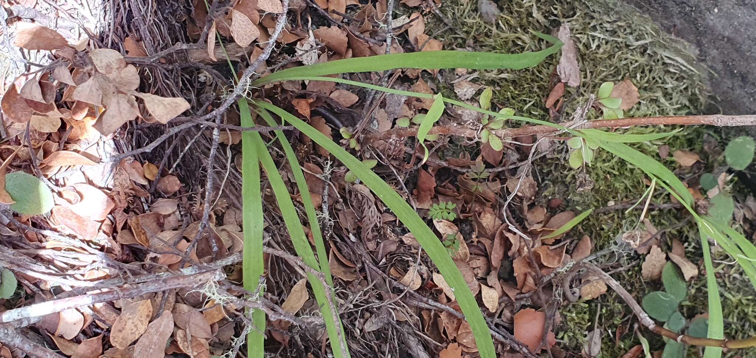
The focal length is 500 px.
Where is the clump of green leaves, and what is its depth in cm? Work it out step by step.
Position in the image: (491, 122)
Endpoints: (488, 87), (494, 150)
Size in the image = sqrt((494 - 488)**2 + (150 - 87)**2) = 63 px
Real size ~ 3.0 cm
Depth = focal length * real size / size in the image = 500 * 3.0 / 63 = 23.8 cm
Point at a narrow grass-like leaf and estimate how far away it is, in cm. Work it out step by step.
Position in the image: (419, 61)
Endpoints: (252, 84), (558, 50)
Size in the image = sqrt((558 - 252)**2 + (84 - 50)**2) = 308 px
Real size ~ 14.7 cm
Depth = focal length * real size / size in the image = 500 * 14.7 / 308 = 23.9 cm
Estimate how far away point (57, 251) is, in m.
0.246
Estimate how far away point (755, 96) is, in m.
0.281
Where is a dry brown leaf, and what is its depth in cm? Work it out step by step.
Position in the image: (568, 59)
Endpoints: (564, 24), (571, 86)
Size in the image = sqrt((571 - 564)**2 + (86 - 24)**2) = 62 px
Real size ~ 3.7 cm
Depth = focal length * real size / size in the image = 500 * 3.7 / 62 = 29.8 cm
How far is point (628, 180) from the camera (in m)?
0.296
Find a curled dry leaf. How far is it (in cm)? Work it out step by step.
Position in the image: (66, 159)
Endpoints: (44, 159), (96, 163)
Size in the image = sqrt((96 - 44)**2 + (163 - 159)**2) = 52 px
Real size ~ 2.6 cm
Depth = focal length * real size / size in the image = 500 * 2.6 / 52 = 25.0 cm
